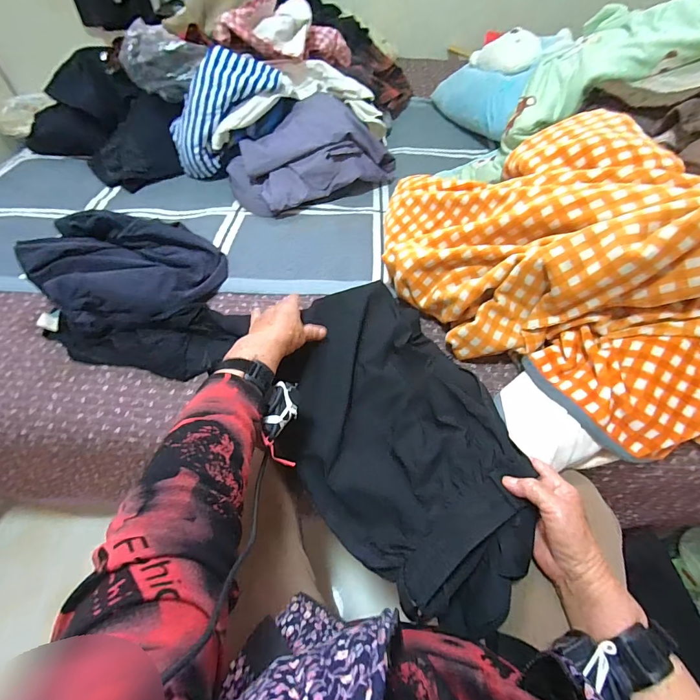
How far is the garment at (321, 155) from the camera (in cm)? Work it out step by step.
Edge pixels: (230, 189), (382, 142)
Physical size ≈ 36.9 cm
Size in the image = √((382 − 230)² + (189 − 142)²) = 159 px
Focal length ≈ 370 px
Depth = focal length × physical size ÷ size in the image = 370 × 36.9 ÷ 159 = 85.9 cm
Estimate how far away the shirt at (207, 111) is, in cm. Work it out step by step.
Edge pixels: (254, 58), (183, 171)
Physical size ≈ 30.8 cm
Size in the image = √((254 − 183)² + (171 − 58)²) = 133 px
Depth = focal length × physical size ÷ size in the image = 370 × 30.8 ÷ 133 = 85.7 cm
